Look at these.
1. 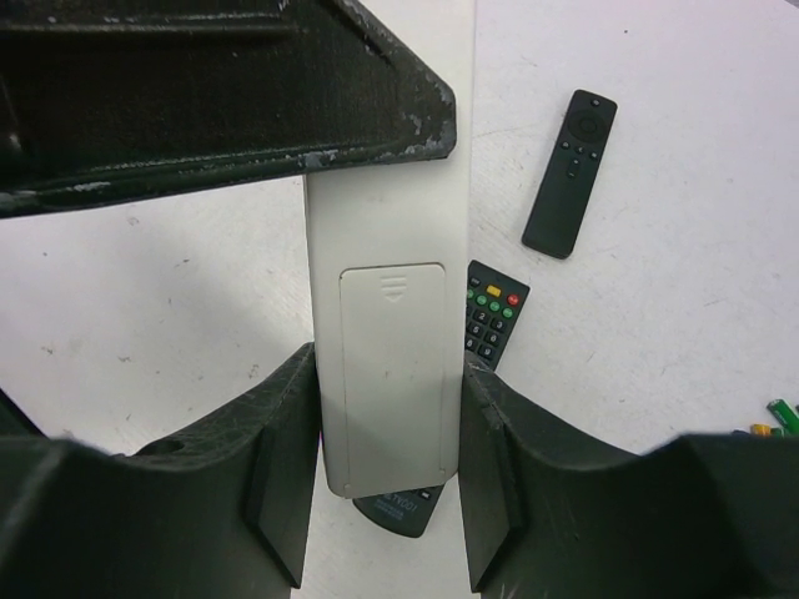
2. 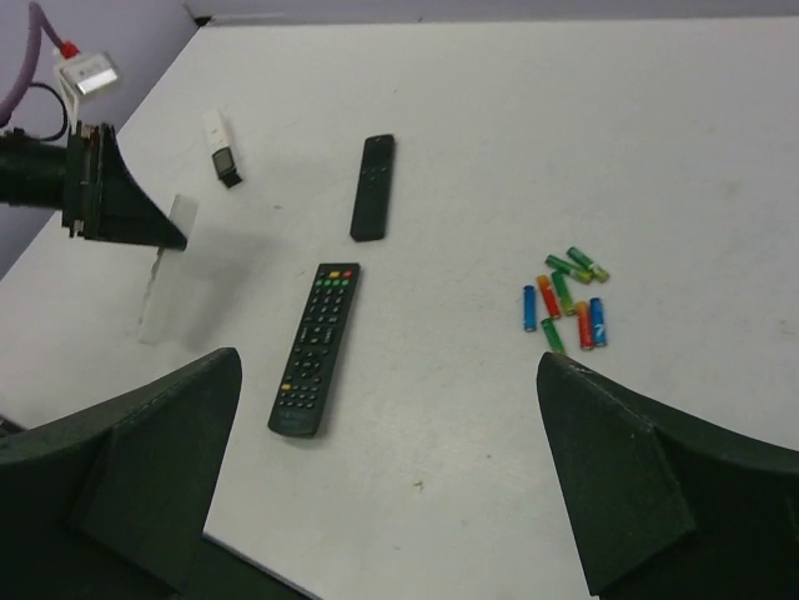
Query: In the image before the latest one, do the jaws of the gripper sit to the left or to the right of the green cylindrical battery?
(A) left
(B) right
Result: A
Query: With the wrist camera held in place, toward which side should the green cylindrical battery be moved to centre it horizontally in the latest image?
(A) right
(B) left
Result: B
